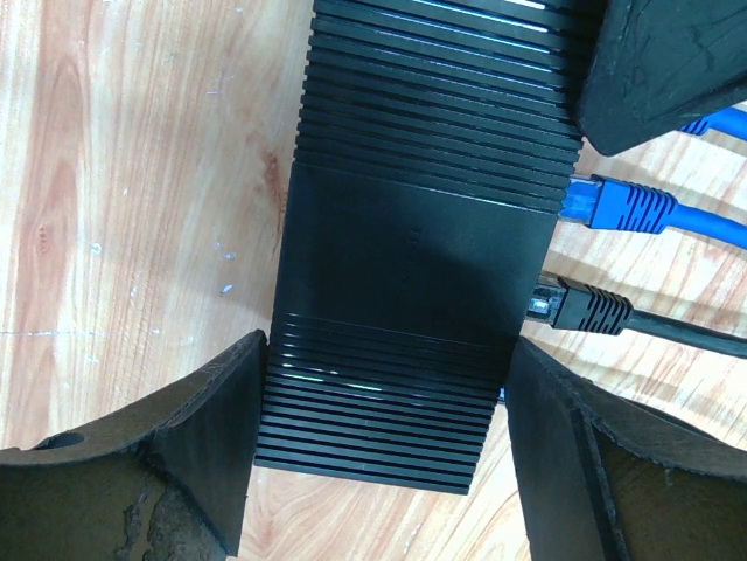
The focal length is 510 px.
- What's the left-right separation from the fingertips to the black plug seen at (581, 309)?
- right 0.055 m
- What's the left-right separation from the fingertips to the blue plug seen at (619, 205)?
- right 0.060 m
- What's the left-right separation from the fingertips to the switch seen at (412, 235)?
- right 0.006 m
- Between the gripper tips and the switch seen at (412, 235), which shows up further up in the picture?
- the switch seen at (412, 235)
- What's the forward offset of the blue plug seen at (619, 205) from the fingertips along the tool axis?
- approximately 0.017 m
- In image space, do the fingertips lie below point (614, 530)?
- no
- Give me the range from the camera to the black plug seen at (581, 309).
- approximately 0.142 m
